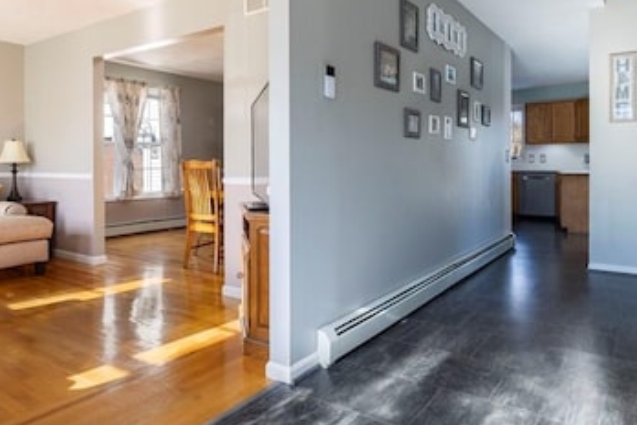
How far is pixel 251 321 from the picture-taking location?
2822 mm

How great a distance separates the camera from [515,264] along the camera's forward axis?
196 inches

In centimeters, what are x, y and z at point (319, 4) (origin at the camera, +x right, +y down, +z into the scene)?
(0, -109, 239)

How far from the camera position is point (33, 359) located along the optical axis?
2.69m

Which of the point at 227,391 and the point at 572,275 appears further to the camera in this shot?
the point at 572,275

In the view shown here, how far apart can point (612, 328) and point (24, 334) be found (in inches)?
146

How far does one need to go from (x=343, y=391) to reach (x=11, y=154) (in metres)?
4.96

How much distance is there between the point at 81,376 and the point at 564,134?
8.05 metres

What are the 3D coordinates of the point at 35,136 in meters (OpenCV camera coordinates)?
(-3.37, -0.92, 5.59)

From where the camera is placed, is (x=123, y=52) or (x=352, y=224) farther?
(x=123, y=52)

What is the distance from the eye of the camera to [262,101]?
3616 millimetres

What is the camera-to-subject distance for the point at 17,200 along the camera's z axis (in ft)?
18.1

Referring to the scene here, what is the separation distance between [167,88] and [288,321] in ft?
19.8

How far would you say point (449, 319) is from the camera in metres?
3.31

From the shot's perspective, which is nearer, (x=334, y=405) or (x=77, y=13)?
(x=334, y=405)

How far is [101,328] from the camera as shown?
3170 mm

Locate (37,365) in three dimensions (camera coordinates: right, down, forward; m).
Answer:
(-1.50, 0.80, 2.62)

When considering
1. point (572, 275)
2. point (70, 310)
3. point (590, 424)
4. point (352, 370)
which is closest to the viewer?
point (590, 424)

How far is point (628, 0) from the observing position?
4.34 m

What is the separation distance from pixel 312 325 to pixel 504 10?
3.68 meters

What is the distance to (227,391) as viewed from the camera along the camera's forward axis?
7.65 feet

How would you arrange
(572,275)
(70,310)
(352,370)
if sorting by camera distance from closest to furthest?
(352,370)
(70,310)
(572,275)

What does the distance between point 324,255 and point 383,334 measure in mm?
799
